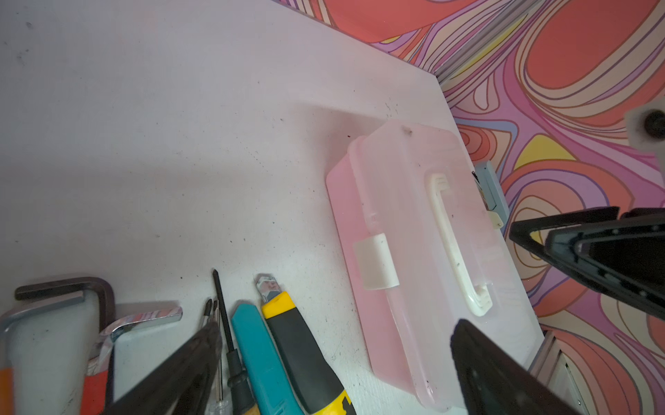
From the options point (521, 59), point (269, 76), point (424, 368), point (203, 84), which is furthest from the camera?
point (521, 59)

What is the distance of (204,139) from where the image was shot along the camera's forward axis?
24.9 cm

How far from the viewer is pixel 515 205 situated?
62.7 cm

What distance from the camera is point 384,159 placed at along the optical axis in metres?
0.231

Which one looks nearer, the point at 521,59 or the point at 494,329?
the point at 494,329

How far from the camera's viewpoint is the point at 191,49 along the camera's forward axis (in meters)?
0.276

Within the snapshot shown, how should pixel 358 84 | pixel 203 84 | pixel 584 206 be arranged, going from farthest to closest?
pixel 584 206
pixel 358 84
pixel 203 84

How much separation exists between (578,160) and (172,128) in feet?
2.535

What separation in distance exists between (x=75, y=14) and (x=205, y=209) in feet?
0.693

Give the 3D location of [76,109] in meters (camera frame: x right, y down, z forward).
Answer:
(-0.218, -0.074, 0.196)

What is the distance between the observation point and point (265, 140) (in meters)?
0.290

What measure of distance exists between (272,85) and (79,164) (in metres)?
0.223

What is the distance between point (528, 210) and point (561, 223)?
0.515 meters

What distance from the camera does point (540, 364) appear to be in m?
0.508

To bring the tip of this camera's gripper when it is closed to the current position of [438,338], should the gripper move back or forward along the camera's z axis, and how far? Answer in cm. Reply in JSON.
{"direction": "forward", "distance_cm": 10.5}

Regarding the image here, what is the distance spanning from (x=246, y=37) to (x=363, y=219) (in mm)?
295

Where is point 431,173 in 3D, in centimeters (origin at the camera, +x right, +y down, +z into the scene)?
(9.7, -2.9, 23.3)

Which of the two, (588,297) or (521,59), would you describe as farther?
(521,59)

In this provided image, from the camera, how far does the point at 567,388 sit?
0.532 m

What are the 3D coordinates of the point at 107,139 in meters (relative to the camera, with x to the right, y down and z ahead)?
(-0.197, -0.052, 0.201)

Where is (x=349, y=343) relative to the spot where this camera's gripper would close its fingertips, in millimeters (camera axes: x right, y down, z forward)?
(18, 99, 172)

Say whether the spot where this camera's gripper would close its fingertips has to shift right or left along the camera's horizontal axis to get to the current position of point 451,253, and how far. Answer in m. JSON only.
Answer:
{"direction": "right", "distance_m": 0.104}

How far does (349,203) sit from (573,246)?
0.621 feet

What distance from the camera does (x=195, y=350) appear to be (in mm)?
78

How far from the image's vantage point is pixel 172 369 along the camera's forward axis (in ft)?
0.224

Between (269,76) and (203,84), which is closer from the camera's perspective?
(203,84)

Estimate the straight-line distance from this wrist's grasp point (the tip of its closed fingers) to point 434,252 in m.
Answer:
0.141
